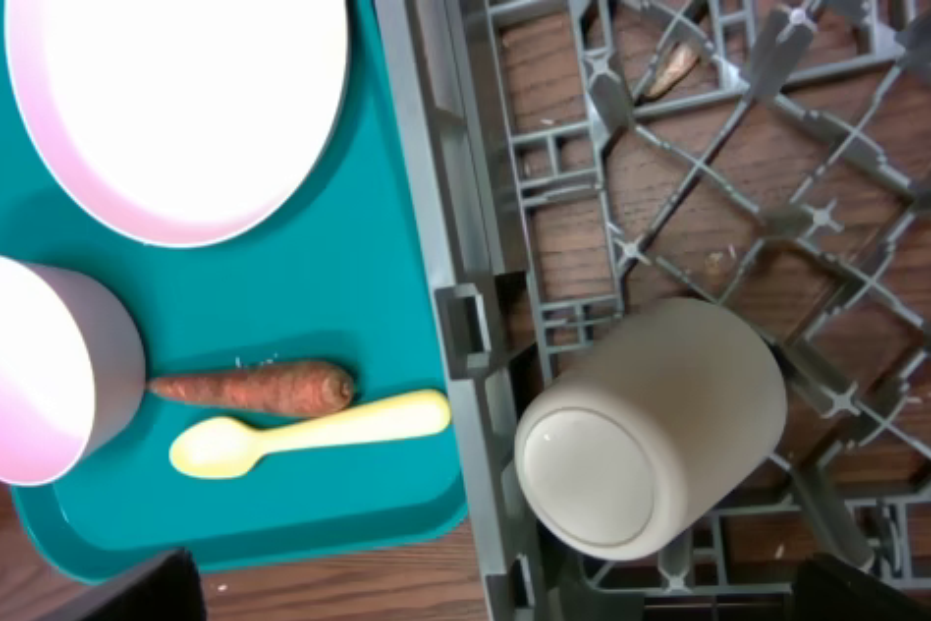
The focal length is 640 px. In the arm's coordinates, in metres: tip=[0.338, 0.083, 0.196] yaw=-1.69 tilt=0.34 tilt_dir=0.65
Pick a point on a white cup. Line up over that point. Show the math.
White cup: at (649, 429)
Spot straight below the gripper: (571, 414)
Offset right in the picture ~ 0.021 m
Offset up in the picture ~ -0.001 m
Picture right, in the arm's axes = (cos(yaw), sin(yaw)) = (cos(-1.69), sin(-1.69)) = (-0.119, -0.993)
Picture up, in the arm's axes = (-sin(yaw), cos(yaw)) = (0.993, -0.119)
Move = offset right * picture right + offset up * picture up = 0.021 * (-0.119, -0.993) + (-0.001) * (0.993, -0.119) = (-0.003, -0.021) m
Target = tip + move = (0.338, 0.083) + (-0.003, -0.021) = (0.335, 0.062) m
Distance to move = sqrt((-0.003)**2 + (-0.021)**2) = 0.021 m
Lined up to begin with (within 0.02 m)? 0.021 >= 0.02, so no
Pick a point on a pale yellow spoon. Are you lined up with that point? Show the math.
Pale yellow spoon: at (220, 445)
Spot straight below the gripper: (571, 414)
Offset right in the picture ~ -0.195 m
Offset up in the picture ~ -0.060 m
Picture right, in the arm's axes = (cos(yaw), sin(yaw)) = (cos(-1.69), sin(-1.69)) = (-0.119, -0.993)
Picture up, in the arm's axes = (-sin(yaw), cos(yaw)) = (0.993, -0.119)
Move = offset right * picture right + offset up * picture up = -0.195 * (-0.119, -0.993) + (-0.060) * (0.993, -0.119) = (-0.036, 0.201) m
Target = tip + move = (0.338, 0.083) + (-0.036, 0.201) = (0.302, 0.284) m
Distance to move = sqrt((-0.036)**2 + 0.201**2) = 0.204 m
Lined up (within 0.02 m)? 0.204 >= 0.02, so no
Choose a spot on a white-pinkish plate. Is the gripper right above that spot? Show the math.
White-pinkish plate: at (177, 91)
Spot straight below the gripper: (571, 414)
Offset right in the picture ~ -0.213 m
Offset up in the picture ~ 0.119 m
Picture right, in the arm's axes = (cos(yaw), sin(yaw)) = (cos(-1.69), sin(-1.69)) = (-0.119, -0.993)
Picture up, in the arm's axes = (-sin(yaw), cos(yaw)) = (0.993, -0.119)
Move = offset right * picture right + offset up * picture up = -0.213 * (-0.119, -0.993) + 0.119 * (0.993, -0.119) = (0.144, 0.197) m
Target = tip + move = (0.338, 0.083) + (0.144, 0.197) = (0.482, 0.280) m
Distance to move = sqrt(0.144**2 + 0.197**2) = 0.244 m
Lined up (within 0.02 m)? 0.244 >= 0.02, so no
